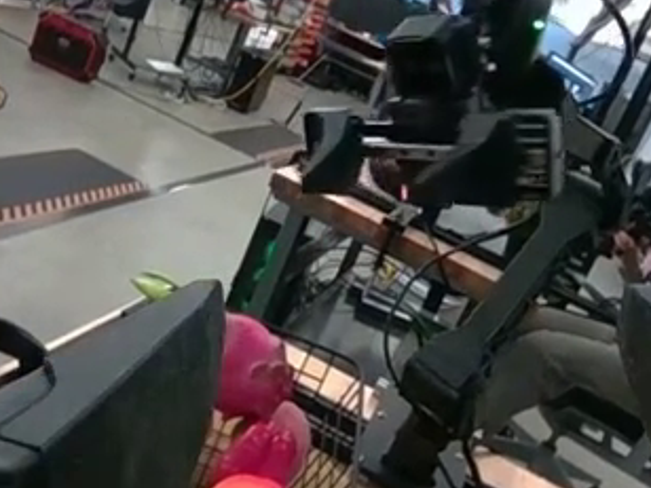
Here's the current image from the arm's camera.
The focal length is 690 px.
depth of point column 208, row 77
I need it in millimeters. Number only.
5793
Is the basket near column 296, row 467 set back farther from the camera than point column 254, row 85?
no
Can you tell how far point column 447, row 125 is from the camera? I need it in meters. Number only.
0.461
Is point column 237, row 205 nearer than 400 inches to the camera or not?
yes
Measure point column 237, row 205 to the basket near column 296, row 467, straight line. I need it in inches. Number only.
134.7
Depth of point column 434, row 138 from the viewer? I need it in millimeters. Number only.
471
